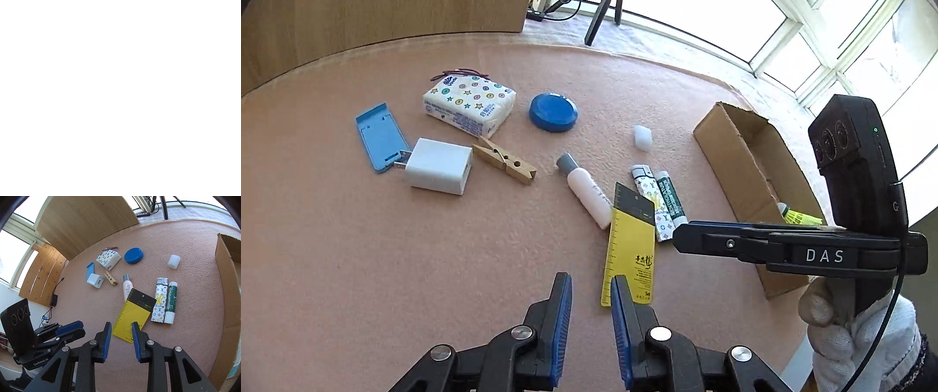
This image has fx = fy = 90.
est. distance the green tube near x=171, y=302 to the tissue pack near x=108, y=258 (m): 0.20
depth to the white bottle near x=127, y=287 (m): 0.18
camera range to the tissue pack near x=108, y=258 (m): 0.24
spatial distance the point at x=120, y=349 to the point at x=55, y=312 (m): 0.44
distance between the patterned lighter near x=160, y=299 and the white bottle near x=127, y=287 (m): 0.07
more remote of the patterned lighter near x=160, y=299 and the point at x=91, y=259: point at x=91, y=259
